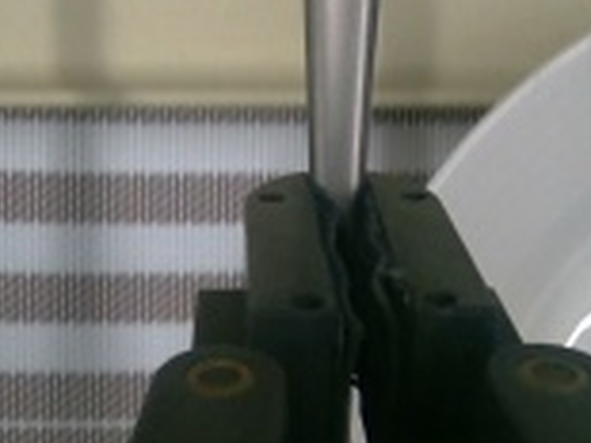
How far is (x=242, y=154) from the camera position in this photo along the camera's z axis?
189mm

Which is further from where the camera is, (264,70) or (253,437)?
(264,70)

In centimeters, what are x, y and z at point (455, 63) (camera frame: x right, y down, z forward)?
(3.7, -3.7, 19.2)

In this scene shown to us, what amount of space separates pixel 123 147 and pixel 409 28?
70mm

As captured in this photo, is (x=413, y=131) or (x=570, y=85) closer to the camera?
(x=570, y=85)

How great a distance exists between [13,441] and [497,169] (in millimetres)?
122

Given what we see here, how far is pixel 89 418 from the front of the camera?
0.622 feet

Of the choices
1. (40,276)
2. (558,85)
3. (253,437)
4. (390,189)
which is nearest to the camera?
(253,437)

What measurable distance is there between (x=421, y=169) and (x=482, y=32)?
3.5 cm

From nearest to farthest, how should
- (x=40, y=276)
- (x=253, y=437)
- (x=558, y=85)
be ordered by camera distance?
(x=253, y=437), (x=558, y=85), (x=40, y=276)

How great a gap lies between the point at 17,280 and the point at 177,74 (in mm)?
58

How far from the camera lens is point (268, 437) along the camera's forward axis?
6.2 cm

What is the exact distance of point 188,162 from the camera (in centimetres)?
18.7

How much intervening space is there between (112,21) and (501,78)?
0.09 m

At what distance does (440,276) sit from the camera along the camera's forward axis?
7.9cm

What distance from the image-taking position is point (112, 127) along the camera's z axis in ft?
0.60

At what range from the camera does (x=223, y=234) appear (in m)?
0.19

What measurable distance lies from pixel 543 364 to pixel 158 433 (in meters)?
0.03

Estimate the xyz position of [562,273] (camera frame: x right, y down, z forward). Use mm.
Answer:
(60, 11, 190)

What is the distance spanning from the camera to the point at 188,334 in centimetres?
18.9

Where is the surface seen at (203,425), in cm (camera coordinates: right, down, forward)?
(-0.7, 1.6, 6.4)

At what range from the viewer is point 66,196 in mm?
183

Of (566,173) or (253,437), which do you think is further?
(566,173)
